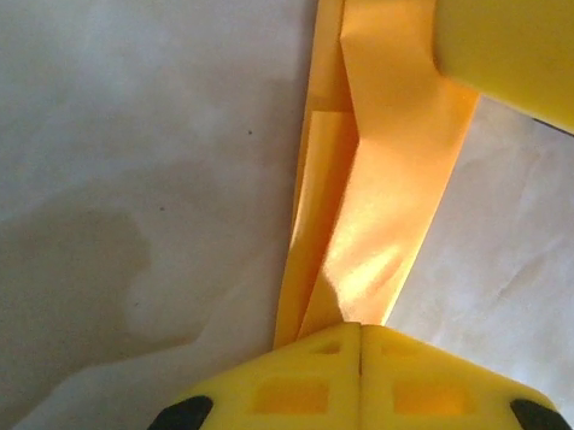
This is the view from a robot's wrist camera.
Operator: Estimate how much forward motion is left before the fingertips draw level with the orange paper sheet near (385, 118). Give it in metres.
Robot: 0.012 m
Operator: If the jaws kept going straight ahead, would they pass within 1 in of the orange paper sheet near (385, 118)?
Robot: No
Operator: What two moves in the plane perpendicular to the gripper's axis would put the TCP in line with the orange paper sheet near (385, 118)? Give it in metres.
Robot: Right 0.004 m / up 0.044 m
